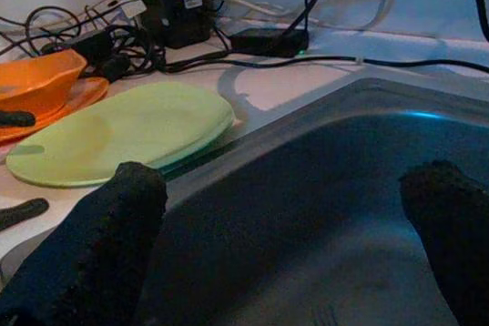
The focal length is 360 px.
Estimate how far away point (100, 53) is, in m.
0.609
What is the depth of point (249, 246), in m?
0.368
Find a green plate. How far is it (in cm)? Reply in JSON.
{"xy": [152, 125], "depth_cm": 43.1}
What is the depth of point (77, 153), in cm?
39.6
